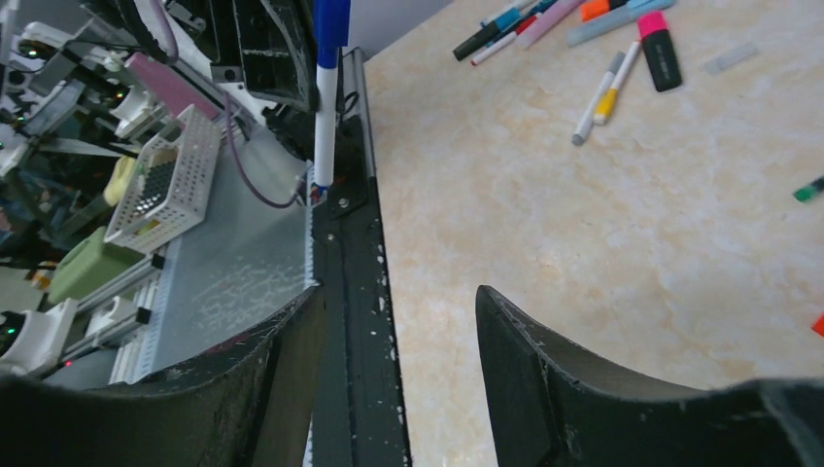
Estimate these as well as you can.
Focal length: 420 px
I need the approach-axis distance from the fingertips to the white marker at (585, 125). Tell me briefly.
Roughly 0.303 metres ahead of the tips.

Is the target, the white marker at (585, 125), left or right of where the fingers are? Tell me briefly.
Hmm, right.

